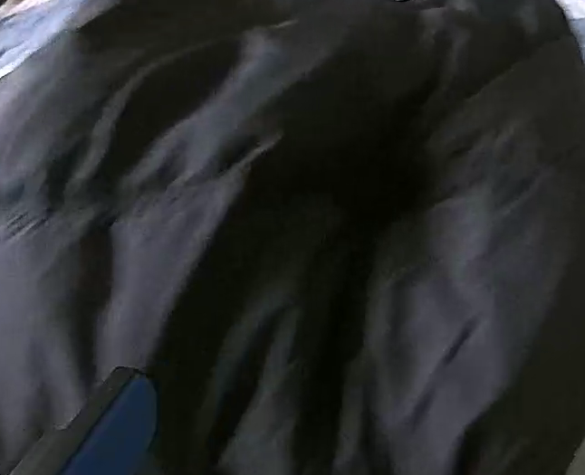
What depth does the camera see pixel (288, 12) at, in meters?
About 0.257 meters.
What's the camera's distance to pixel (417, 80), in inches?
Approximately 8.6 inches.
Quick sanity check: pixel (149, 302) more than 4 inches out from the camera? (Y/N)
Y
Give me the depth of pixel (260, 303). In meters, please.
Roughly 0.192 meters.
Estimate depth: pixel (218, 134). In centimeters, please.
About 20.9 centimeters from the camera.
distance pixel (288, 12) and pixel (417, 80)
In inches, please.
My estimate is 3.2 inches.
